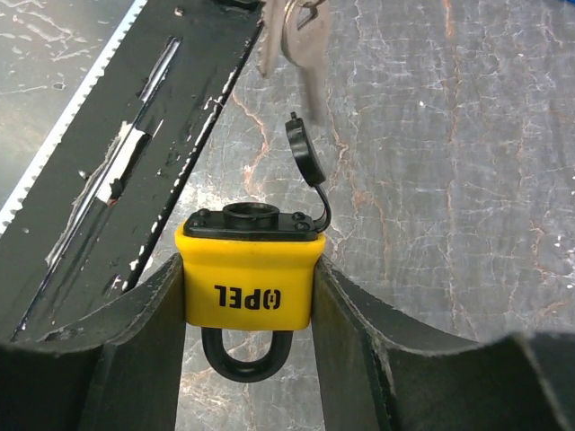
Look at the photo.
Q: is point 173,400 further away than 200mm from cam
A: No.
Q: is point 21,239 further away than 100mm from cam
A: Yes.
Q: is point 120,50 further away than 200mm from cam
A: Yes.
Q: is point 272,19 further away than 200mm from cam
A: No.
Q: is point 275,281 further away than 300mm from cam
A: No.
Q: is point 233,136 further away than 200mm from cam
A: Yes.
